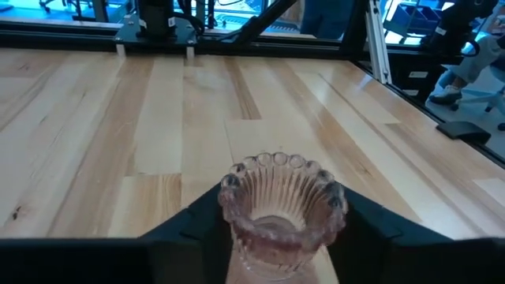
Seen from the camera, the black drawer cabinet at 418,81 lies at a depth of 57.5cm.
